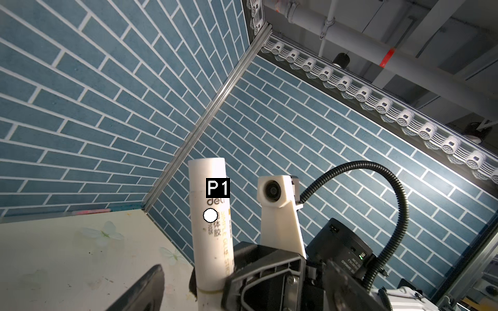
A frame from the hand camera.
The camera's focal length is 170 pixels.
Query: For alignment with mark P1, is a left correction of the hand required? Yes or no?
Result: Yes.
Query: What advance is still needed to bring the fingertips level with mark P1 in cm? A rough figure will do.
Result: 2 cm.
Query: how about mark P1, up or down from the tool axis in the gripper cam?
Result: Up.
